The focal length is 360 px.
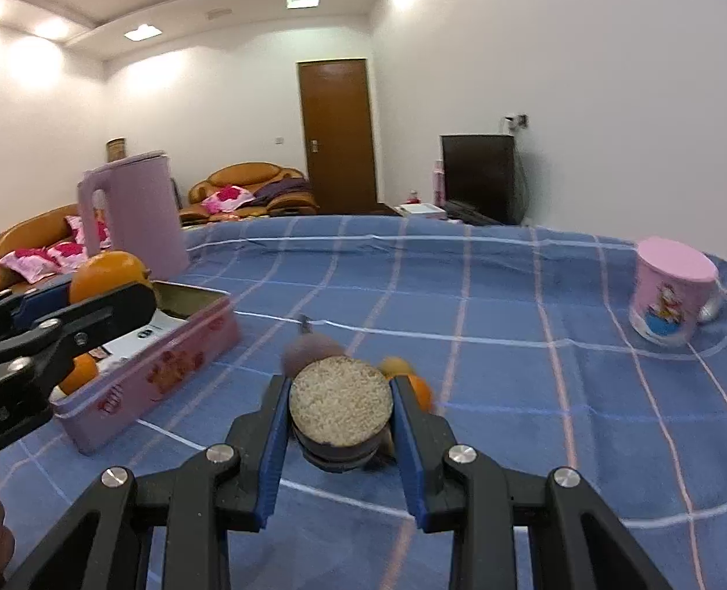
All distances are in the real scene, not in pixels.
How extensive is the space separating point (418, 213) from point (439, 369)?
2.041 m

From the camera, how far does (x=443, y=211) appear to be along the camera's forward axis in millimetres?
2224

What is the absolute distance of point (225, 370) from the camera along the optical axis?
29.0cm

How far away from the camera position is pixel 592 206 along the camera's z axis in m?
1.152

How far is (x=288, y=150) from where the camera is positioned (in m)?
4.121

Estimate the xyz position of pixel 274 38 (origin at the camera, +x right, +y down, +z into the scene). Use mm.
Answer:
(-1049, -3228, 3532)

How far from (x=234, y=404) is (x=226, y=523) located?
0.671 ft

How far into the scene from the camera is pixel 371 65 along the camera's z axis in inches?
153.38

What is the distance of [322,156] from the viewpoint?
167.66 inches

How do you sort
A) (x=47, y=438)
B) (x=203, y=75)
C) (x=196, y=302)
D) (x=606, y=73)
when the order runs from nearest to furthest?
(x=47, y=438)
(x=196, y=302)
(x=606, y=73)
(x=203, y=75)

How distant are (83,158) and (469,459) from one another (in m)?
4.610

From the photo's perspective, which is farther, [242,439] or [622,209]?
[622,209]

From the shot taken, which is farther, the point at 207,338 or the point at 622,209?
the point at 622,209

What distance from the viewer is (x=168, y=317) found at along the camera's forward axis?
1.269 feet

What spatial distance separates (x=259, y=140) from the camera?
3.986 metres

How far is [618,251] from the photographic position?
1.201ft

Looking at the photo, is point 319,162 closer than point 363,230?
No

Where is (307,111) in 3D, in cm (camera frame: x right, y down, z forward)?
(-66.3, -229.7, 400.1)

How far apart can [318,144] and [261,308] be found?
426.7cm

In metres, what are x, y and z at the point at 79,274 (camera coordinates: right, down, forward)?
(-0.123, -0.009, 0.120)

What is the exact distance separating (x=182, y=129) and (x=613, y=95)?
14.574 ft

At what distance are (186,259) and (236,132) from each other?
13.249ft

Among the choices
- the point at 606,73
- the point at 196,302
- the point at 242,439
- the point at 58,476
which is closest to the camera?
the point at 242,439
